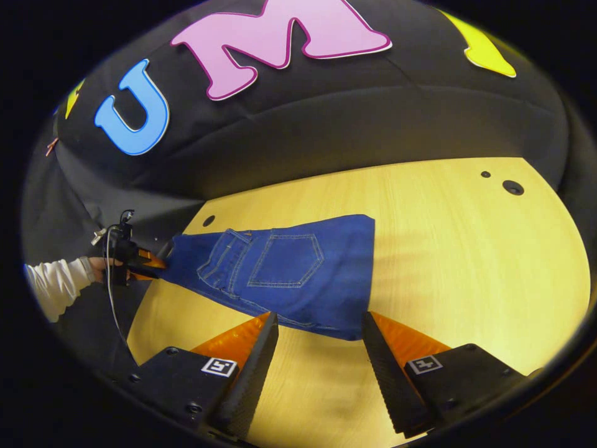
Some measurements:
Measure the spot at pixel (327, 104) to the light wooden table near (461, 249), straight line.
382 millimeters

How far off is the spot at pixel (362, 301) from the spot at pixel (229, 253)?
268 millimeters

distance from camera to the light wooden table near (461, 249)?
224 millimeters

